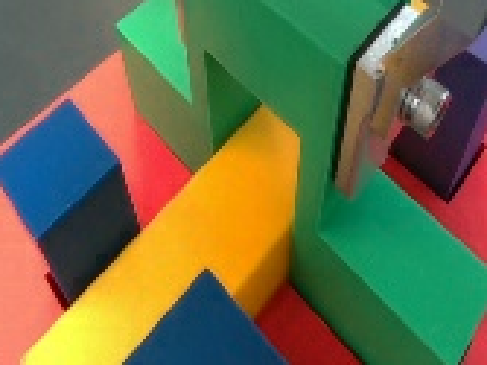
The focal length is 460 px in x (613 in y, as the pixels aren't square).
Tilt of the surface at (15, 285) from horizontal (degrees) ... 1 deg
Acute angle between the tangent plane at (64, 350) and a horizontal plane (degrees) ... 0 deg
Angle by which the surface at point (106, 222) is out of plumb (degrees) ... 2 deg
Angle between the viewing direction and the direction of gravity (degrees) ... 36 deg
